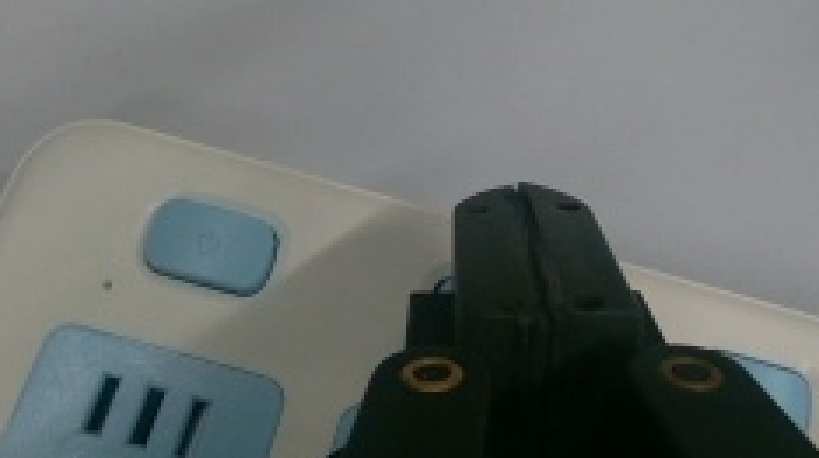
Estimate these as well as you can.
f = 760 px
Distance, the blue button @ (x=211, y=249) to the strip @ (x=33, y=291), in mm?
25 millimeters.

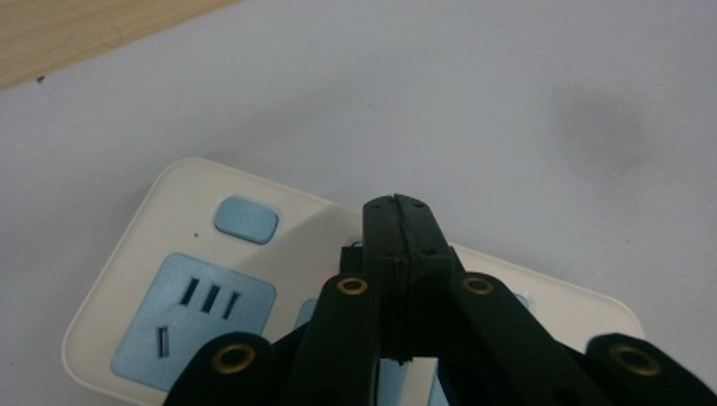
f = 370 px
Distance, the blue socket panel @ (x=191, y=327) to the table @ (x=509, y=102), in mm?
171 millimeters.

